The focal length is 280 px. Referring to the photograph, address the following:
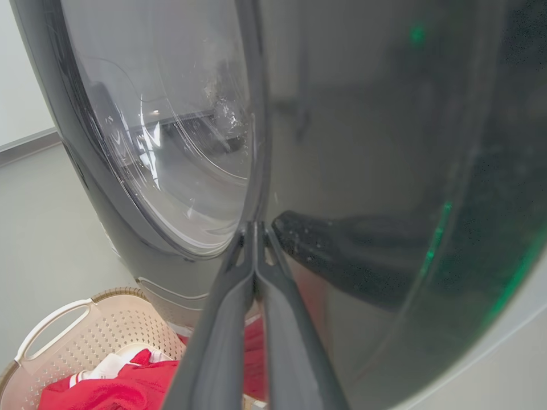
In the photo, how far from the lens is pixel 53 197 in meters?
0.678

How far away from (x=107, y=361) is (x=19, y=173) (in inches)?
26.11

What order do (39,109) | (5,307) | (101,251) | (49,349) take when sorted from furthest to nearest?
1. (39,109)
2. (101,251)
3. (5,307)
4. (49,349)

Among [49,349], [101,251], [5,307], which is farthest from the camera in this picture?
[101,251]

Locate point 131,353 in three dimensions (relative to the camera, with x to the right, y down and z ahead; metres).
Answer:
(-0.226, 0.239, 0.424)

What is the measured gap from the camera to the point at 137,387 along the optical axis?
1.018 feet

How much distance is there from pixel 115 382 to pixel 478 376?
0.626 m

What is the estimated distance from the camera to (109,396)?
0.292 meters

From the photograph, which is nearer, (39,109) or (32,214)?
(32,214)

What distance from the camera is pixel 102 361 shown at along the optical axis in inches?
15.60

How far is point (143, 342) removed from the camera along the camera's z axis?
421 mm

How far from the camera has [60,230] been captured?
0.609 meters

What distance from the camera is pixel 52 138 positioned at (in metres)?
0.855

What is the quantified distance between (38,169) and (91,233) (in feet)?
1.095

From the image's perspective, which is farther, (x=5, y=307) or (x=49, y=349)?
(x=5, y=307)

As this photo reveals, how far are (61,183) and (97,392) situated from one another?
64.4 cm

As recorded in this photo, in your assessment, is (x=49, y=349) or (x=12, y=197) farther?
(x=12, y=197)

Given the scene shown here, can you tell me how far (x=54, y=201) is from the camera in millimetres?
670

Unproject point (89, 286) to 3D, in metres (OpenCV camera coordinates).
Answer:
(-0.372, 0.165, 0.527)

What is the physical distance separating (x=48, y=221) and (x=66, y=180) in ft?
0.528

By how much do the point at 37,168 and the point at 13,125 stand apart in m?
0.160

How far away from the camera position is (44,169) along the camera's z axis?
744 millimetres

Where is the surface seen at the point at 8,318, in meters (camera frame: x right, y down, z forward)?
(-0.483, 0.209, 0.451)
